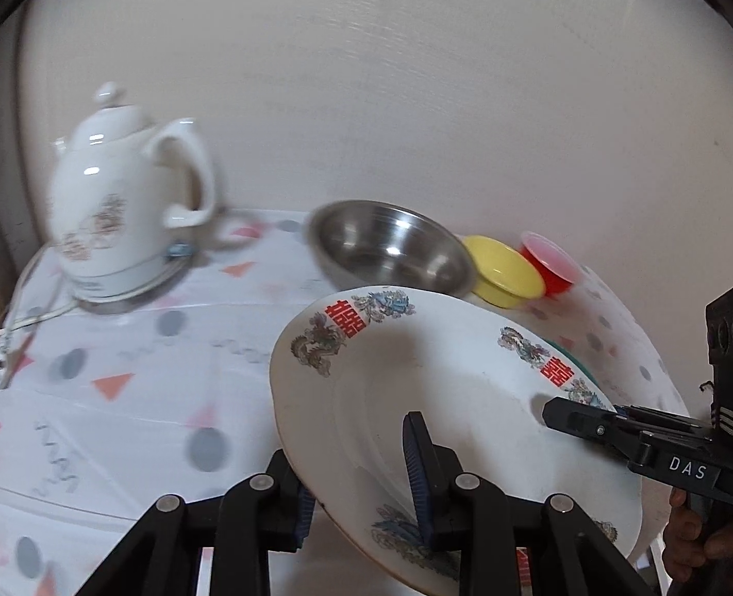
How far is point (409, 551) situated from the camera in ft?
0.23

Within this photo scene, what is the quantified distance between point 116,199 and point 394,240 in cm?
29.4

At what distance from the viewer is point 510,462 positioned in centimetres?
14.1

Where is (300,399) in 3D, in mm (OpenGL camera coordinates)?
(-24, -36, -108)

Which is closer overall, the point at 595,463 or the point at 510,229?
the point at 595,463

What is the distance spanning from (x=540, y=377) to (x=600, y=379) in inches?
9.41

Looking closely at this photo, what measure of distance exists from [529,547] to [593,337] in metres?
0.43

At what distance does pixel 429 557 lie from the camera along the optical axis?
0.223 feet

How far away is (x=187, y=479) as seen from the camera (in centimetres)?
15.0

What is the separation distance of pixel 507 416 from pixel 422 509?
11.9cm

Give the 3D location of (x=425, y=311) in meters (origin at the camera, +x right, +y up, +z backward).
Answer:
(0.037, -0.008, -0.196)

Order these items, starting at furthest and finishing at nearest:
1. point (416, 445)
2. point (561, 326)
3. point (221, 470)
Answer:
point (561, 326)
point (221, 470)
point (416, 445)

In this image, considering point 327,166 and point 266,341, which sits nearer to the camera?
point 266,341

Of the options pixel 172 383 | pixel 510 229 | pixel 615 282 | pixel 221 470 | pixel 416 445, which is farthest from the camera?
pixel 615 282

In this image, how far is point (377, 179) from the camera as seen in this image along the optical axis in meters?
0.42

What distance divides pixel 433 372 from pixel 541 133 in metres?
0.46

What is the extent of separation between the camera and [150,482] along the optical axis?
0.457 feet

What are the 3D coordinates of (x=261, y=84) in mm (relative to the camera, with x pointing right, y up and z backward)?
(-116, 247, -286)

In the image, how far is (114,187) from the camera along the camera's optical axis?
173 mm

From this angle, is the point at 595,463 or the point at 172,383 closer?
the point at 595,463

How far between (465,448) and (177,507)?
135mm

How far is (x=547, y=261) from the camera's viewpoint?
1.515 feet

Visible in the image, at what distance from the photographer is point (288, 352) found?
0.13m
